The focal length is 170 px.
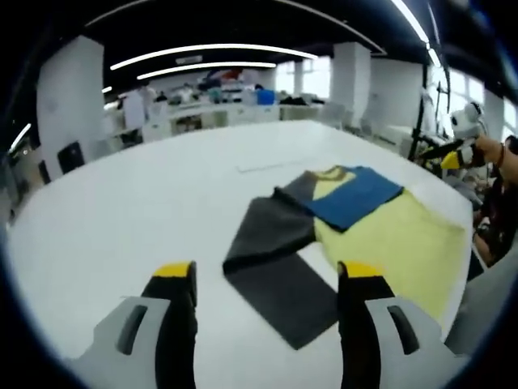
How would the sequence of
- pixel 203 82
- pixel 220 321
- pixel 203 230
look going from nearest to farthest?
pixel 220 321 < pixel 203 230 < pixel 203 82

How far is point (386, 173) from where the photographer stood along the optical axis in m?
0.472

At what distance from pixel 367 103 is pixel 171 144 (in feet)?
15.100

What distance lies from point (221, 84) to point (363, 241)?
6.538m

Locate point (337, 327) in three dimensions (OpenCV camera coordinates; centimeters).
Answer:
(8.1, 15.5, 13.9)

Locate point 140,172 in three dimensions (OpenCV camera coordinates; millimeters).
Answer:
(-444, -68, 488)

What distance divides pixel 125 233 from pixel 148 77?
22.160ft

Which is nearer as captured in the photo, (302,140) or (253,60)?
(302,140)

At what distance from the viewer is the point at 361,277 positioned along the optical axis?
0.261ft

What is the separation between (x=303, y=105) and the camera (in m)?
2.518

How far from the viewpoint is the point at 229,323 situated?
0.150 meters

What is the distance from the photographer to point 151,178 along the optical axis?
450 millimetres

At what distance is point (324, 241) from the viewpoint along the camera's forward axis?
25.1 cm

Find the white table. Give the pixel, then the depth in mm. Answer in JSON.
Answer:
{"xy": [146, 202], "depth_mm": 341}

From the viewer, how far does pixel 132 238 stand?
0.801ft

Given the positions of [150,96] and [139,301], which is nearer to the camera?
[139,301]

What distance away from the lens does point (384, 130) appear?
3587 mm

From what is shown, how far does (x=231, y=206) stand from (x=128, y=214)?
0.825ft
